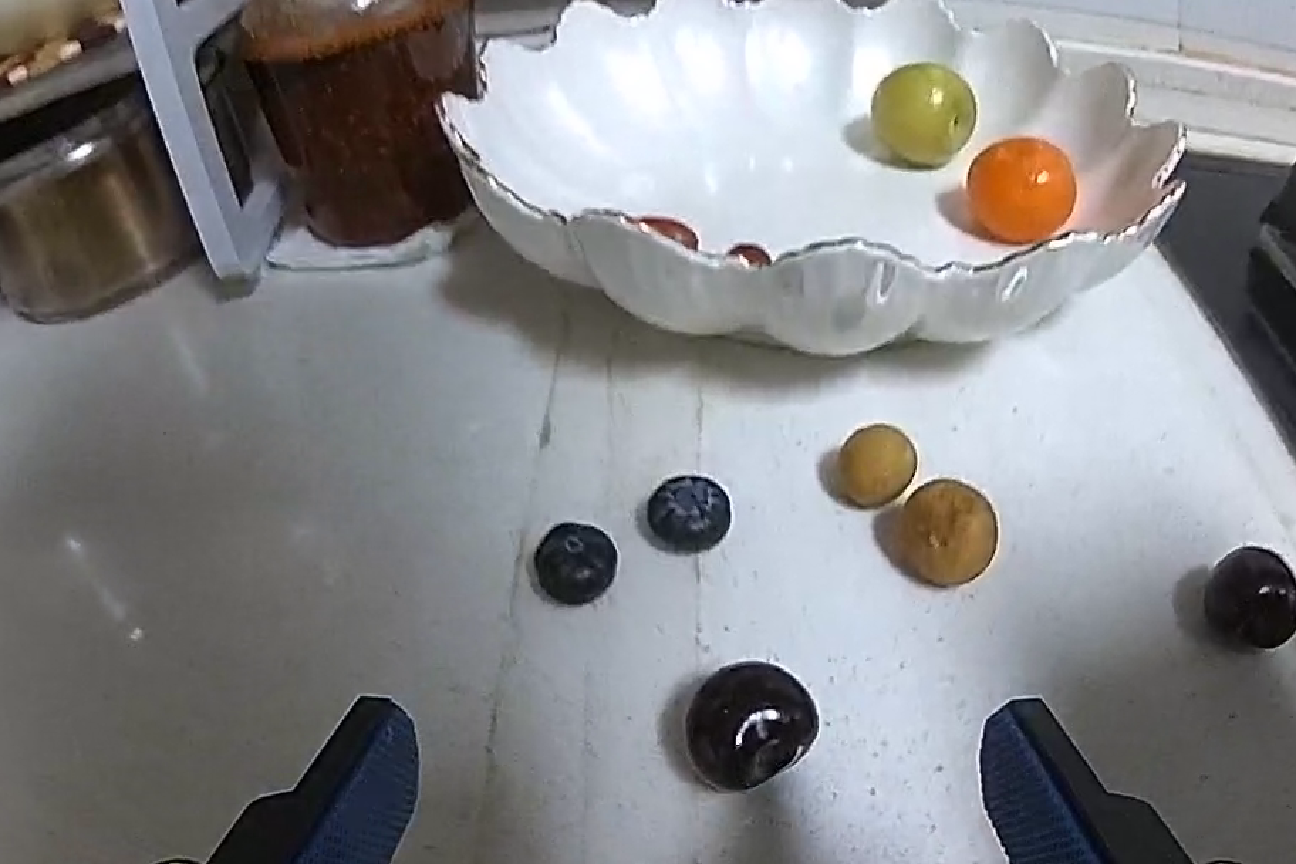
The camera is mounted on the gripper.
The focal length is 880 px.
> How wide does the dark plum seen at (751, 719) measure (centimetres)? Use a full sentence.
Edge to edge, the dark plum seen at (751, 719) spans 2.9 centimeters.
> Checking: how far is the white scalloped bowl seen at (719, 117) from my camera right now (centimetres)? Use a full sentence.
The range from the camera to the white scalloped bowl seen at (719, 117) is 40.2 centimeters.
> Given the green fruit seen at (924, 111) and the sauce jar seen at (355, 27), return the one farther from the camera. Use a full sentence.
Comparing how far the green fruit seen at (924, 111) and the sauce jar seen at (355, 27) are from the camera, the farther is the green fruit.
